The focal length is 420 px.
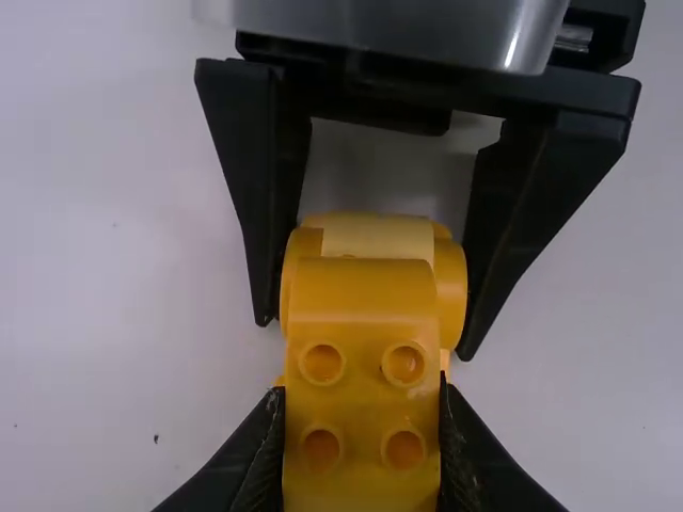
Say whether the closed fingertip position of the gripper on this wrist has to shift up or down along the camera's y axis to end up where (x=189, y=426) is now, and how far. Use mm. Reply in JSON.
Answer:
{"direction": "down", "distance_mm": 22}

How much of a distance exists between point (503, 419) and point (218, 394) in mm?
99

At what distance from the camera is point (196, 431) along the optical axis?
0.141m

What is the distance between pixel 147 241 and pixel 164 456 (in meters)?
0.077

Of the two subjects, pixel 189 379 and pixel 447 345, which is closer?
pixel 447 345

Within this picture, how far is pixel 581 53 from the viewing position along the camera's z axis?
10.1 cm

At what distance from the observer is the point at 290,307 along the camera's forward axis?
88 millimetres

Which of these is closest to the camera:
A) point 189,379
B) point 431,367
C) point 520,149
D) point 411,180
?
point 431,367

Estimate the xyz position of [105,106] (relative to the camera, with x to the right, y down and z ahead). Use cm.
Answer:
(-10.3, -6.5, 17.4)

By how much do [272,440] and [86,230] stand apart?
0.129 meters

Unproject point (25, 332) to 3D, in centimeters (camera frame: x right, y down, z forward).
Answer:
(-11.8, 2.6, 14.9)

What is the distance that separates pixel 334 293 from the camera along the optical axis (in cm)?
9.0

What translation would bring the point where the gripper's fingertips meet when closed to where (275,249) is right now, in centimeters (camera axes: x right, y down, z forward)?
(-2.3, -3.8, 2.9)

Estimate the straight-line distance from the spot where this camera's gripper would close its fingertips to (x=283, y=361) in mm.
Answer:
58

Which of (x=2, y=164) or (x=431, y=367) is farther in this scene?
(x=2, y=164)

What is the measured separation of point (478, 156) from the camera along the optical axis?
0.159 metres

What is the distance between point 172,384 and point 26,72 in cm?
15.0

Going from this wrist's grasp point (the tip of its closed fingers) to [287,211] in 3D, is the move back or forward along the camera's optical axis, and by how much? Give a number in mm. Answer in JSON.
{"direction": "forward", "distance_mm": 38}

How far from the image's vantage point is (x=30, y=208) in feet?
0.530

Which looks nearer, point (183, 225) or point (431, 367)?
point (431, 367)

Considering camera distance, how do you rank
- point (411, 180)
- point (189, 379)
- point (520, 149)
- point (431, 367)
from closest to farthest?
point (431, 367) < point (520, 149) < point (189, 379) < point (411, 180)

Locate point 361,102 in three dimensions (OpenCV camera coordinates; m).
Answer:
(0.004, -0.053, 0.141)

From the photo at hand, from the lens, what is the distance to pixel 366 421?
8.2cm

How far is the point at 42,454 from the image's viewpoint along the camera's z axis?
0.139 m

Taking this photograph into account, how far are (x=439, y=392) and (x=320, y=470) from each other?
28 millimetres

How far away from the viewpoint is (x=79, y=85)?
176mm

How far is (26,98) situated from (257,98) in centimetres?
13.9
